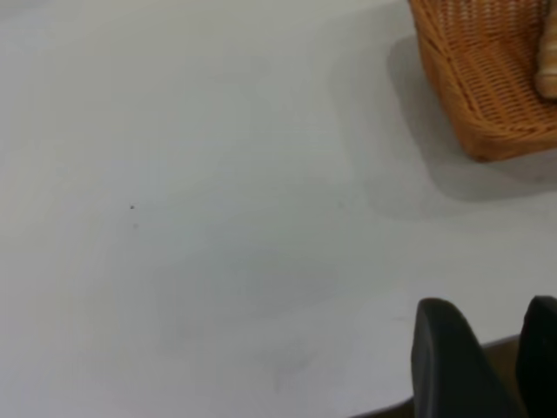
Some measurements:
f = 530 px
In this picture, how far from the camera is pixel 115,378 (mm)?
424 mm.
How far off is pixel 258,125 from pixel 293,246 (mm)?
139 mm.
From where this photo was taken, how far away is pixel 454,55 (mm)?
541 mm.
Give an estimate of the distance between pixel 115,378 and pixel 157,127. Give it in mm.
247 mm.
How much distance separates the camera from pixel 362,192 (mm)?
486 mm.
